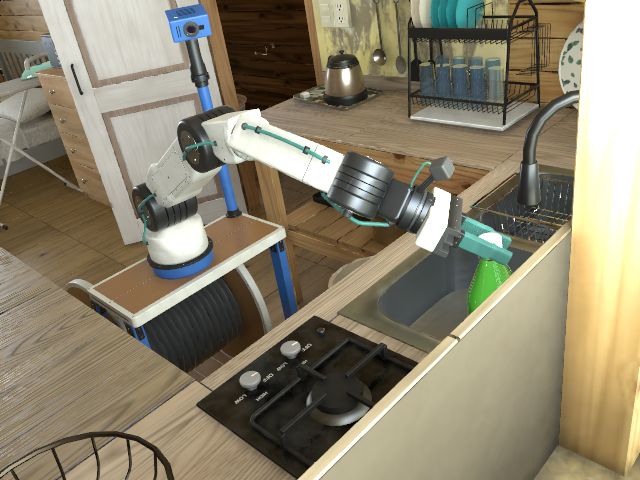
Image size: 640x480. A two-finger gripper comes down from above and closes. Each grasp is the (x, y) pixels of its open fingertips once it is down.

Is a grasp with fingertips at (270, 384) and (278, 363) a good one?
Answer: No

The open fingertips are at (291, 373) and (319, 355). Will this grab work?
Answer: No

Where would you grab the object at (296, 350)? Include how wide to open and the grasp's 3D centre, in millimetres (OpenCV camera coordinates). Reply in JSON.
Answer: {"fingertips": [[276, 358], [306, 351]], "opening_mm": 58, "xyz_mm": [-52, 214, 1114]}

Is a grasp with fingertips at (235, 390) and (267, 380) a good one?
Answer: Yes

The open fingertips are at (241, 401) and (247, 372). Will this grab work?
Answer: Yes

